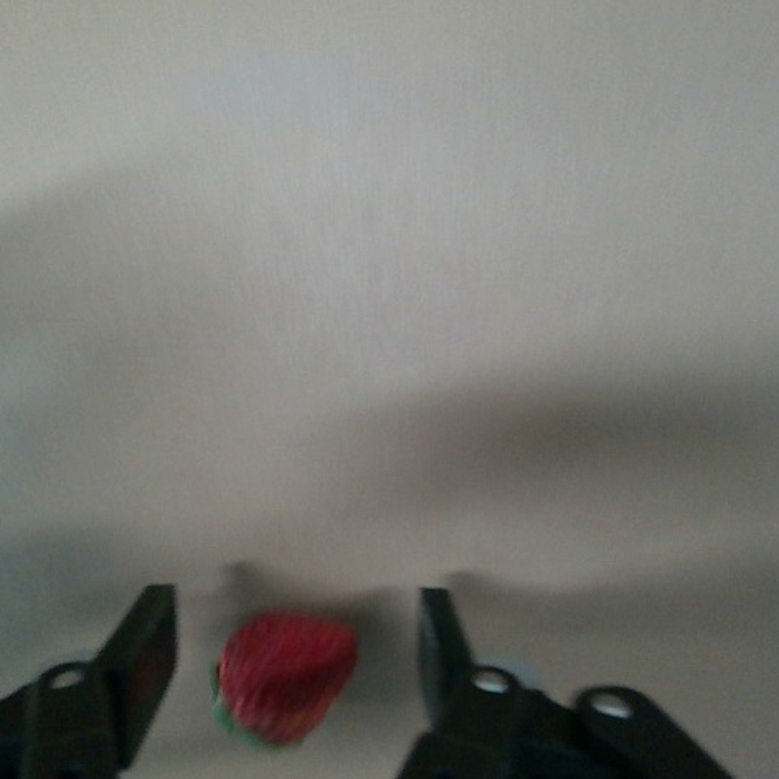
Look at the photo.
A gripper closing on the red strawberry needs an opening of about 3.2 cm.
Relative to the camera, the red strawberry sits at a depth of 16.6 cm.
